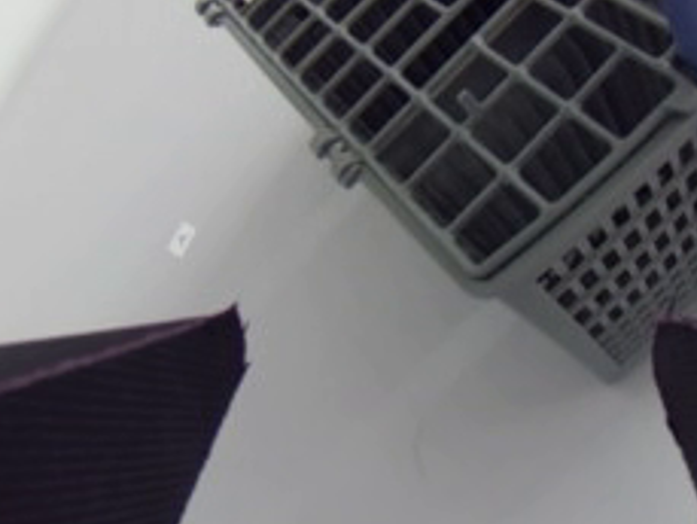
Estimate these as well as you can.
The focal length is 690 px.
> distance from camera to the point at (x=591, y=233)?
approx. 14.6 cm
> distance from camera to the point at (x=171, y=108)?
approx. 44.2 cm
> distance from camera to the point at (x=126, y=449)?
approx. 7.7 cm
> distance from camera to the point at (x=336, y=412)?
approx. 28.7 cm
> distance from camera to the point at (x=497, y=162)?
approx. 14.2 cm
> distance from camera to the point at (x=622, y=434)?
approx. 22.0 cm
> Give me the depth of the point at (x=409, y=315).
approx. 28.5 cm
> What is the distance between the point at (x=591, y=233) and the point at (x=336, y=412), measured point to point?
approx. 16.8 cm
